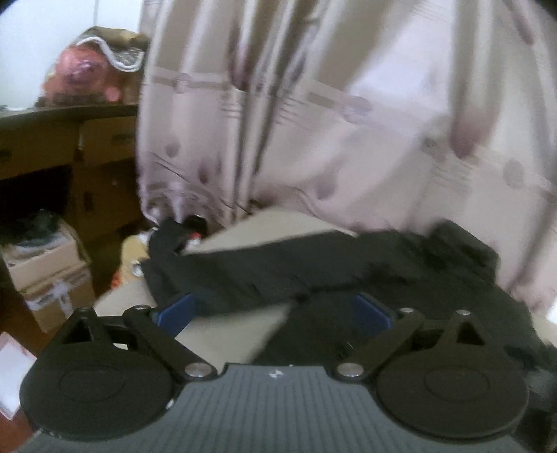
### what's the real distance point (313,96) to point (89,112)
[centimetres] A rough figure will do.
Approximately 66 cm.

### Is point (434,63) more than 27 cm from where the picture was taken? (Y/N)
Y.

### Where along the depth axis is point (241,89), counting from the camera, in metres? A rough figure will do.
Approximately 0.62 m.

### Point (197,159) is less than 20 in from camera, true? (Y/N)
N.

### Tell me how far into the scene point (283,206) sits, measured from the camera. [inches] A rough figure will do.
Approximately 30 in.

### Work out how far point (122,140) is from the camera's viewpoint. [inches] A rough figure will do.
Approximately 28 in.

